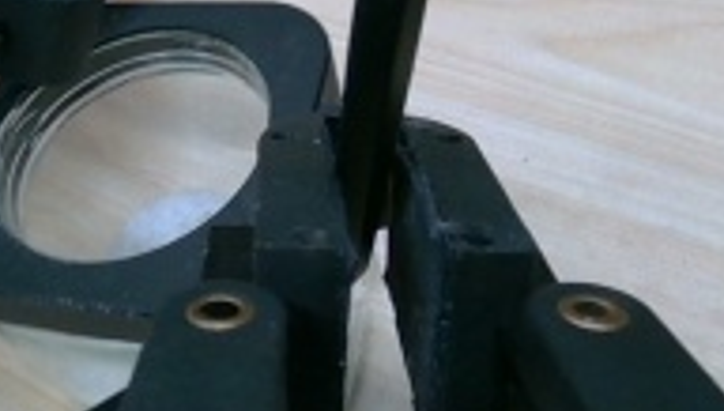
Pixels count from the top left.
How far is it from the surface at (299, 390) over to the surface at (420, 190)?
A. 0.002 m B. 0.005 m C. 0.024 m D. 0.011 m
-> C. 0.024 m
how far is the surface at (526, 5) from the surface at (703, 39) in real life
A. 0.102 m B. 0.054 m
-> B. 0.054 m
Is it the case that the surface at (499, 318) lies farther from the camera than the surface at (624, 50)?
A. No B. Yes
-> A. No
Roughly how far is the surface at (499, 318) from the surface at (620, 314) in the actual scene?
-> 0.011 m
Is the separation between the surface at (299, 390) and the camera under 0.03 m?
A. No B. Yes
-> A. No
